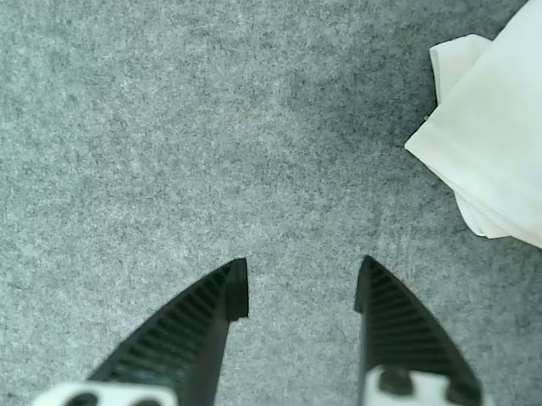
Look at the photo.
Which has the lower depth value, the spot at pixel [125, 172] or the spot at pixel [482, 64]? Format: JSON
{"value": "spot at pixel [482, 64]"}
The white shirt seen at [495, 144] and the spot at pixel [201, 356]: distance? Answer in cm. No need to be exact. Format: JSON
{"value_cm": 18}
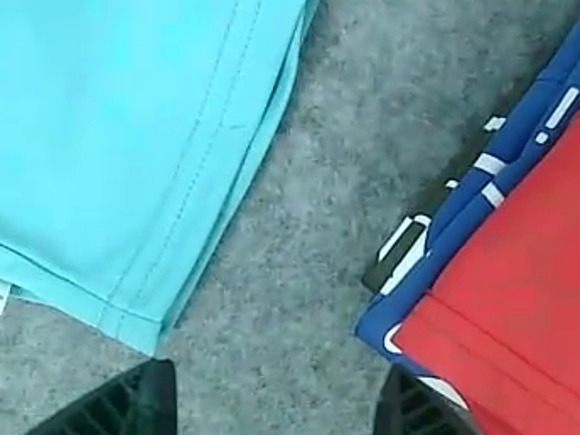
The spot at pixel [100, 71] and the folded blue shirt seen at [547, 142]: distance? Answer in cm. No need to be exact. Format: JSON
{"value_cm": 13}
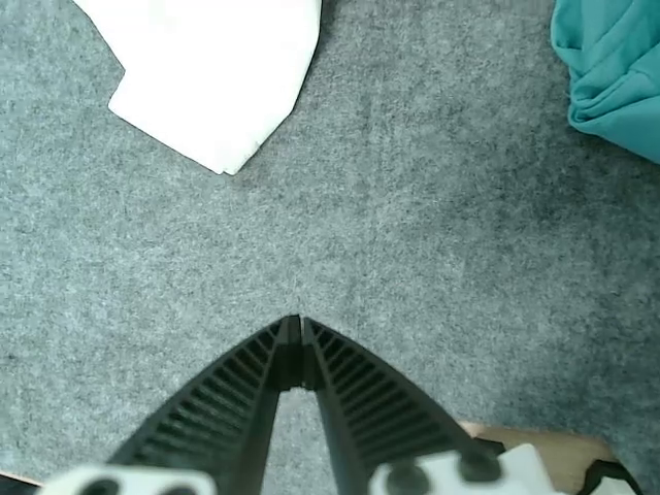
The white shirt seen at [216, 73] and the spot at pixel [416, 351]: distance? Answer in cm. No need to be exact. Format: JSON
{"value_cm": 17}
